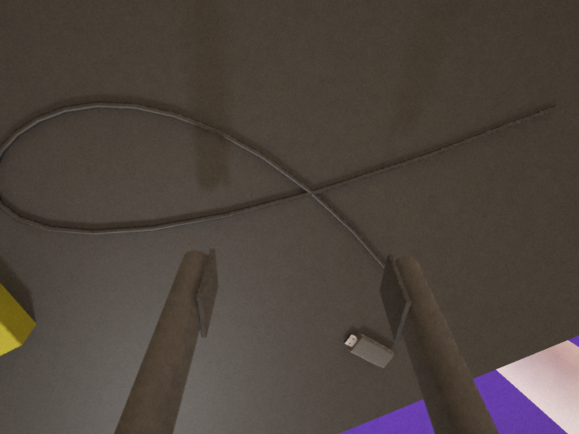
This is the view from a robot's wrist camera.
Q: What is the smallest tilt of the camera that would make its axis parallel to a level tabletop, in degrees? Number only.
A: 67
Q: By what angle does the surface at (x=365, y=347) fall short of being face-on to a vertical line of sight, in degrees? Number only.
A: 0
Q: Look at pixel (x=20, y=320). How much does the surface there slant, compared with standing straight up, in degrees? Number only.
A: 0
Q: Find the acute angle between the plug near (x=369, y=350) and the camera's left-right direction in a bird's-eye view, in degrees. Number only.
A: 37
